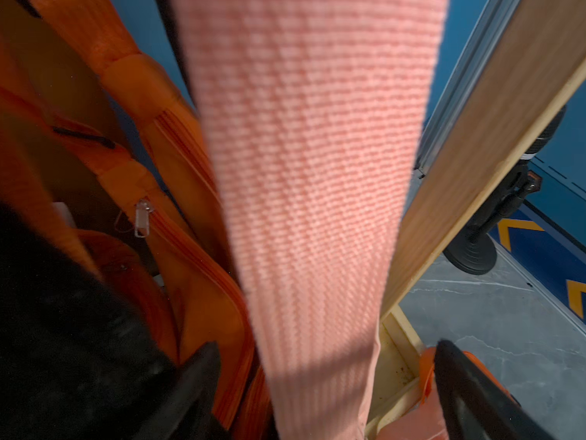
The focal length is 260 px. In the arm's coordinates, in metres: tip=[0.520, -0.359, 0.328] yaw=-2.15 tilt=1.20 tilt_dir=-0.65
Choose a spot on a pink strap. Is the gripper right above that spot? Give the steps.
Pink strap: pixel (325, 80)
Spot straight below the gripper: (288, 424)
Gap right in the picture ≈ -0.015 m (measured in the arm's xy plane; from this camera angle, the point appears right of the landing spot)
Gap up in the picture ≈ 0.020 m
Picture right, in the arm's axes = (cos(yaw), sin(yaw)) = (cos(-2.15), sin(-2.15)) = (-0.547, -0.837)
Picture up, in the arm's axes = (-sin(yaw), cos(yaw)) = (0.837, -0.547)
Move = gap right × picture right + gap up × picture up = -0.015 × (-0.547, -0.837) + 0.020 × (0.837, -0.547) = (0.025, 0.002) m
New position = tip + move = (0.520, -0.359) + (0.025, 0.002) = (0.545, -0.357) m
Distance to move = √(0.025² + 0.002²) = 0.025 m
Lined up (within 0.02 m)? 0.025 ≥ 0.02, so no
